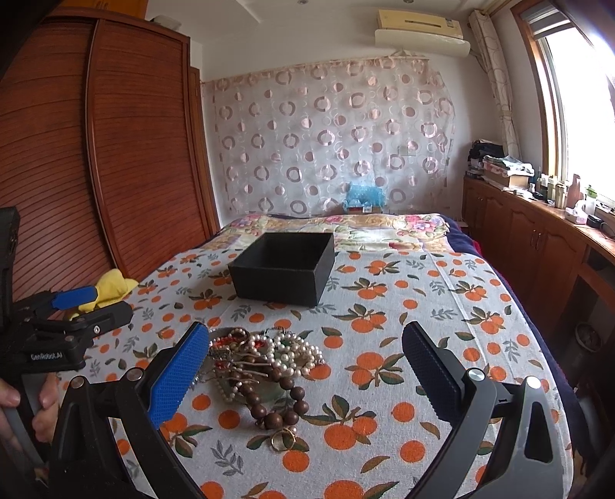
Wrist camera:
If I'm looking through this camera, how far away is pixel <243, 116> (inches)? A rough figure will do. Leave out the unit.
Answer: 75
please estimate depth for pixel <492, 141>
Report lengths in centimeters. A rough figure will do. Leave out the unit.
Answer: 150
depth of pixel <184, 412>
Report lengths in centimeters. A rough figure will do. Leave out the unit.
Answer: 17
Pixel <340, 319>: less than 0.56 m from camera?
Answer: yes
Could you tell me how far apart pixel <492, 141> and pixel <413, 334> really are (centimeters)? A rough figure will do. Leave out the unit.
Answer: 249
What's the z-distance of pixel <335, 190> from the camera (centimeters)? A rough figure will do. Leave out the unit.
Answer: 212
